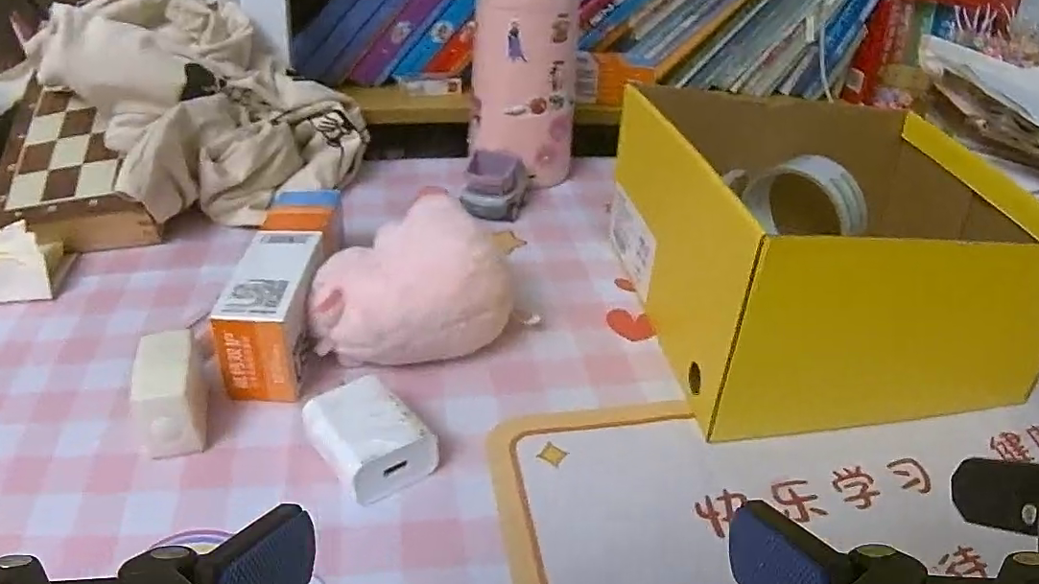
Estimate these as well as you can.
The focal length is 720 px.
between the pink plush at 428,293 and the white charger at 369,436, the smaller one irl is the white charger.
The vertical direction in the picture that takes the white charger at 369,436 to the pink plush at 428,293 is up.
